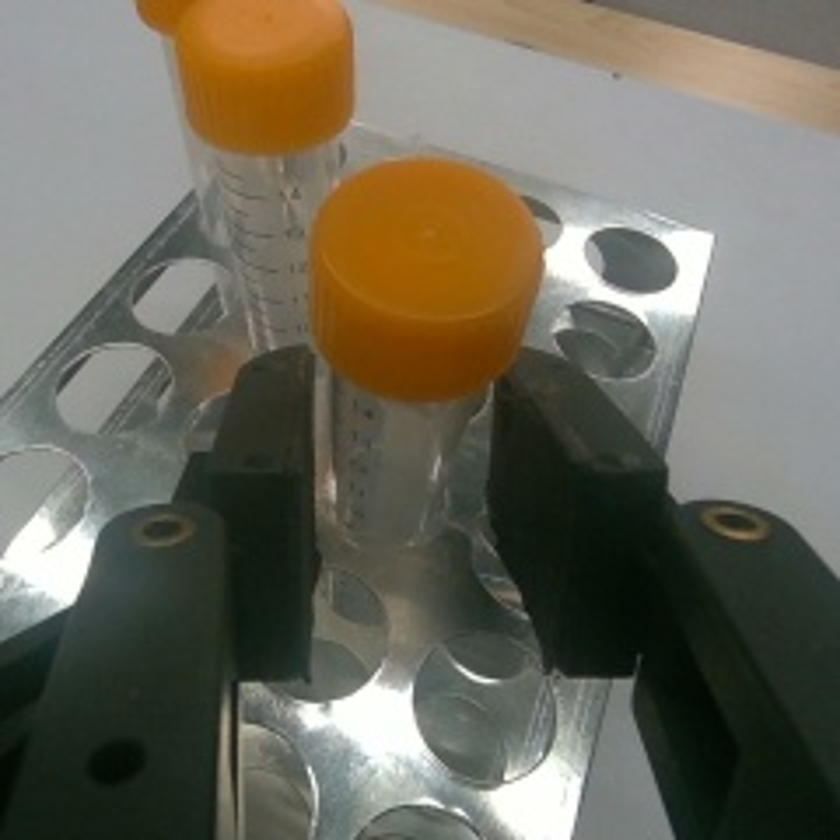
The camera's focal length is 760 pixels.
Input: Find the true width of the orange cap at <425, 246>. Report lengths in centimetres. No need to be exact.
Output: 2 centimetres.
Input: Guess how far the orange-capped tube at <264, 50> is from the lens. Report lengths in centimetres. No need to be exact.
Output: 8 centimetres.
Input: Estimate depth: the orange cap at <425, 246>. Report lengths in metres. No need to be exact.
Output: 0.06 metres.
